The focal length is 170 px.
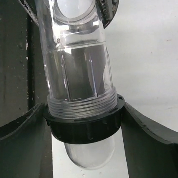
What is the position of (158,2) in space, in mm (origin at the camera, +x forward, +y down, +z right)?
(329, -175, 140)

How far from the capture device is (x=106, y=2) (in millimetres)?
115

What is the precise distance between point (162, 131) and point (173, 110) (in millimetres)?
252

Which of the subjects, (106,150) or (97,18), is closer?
(97,18)

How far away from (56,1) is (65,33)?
22 millimetres

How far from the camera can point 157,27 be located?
0.323 meters

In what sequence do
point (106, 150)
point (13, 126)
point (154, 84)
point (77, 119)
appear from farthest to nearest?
point (154, 84) → point (106, 150) → point (77, 119) → point (13, 126)

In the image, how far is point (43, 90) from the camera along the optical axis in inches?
12.34

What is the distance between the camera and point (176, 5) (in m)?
0.328

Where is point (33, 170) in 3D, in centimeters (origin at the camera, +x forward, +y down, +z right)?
(10.2, 5.1, -3.5)

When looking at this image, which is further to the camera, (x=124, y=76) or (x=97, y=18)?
(x=124, y=76)

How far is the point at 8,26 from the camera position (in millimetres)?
326

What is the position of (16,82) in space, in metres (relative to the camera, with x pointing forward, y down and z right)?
(0.313, -0.013, -0.139)

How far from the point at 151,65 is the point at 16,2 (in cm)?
30.0

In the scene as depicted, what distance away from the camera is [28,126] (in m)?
0.096

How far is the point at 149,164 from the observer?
80mm

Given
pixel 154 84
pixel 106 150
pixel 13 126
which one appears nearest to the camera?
pixel 13 126

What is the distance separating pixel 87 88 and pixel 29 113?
0.043m

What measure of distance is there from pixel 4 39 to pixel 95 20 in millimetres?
274

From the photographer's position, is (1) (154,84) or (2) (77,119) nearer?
(2) (77,119)

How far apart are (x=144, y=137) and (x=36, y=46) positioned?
0.969 feet

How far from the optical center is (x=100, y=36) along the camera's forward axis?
0.398 ft

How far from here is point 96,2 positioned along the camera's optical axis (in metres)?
0.115
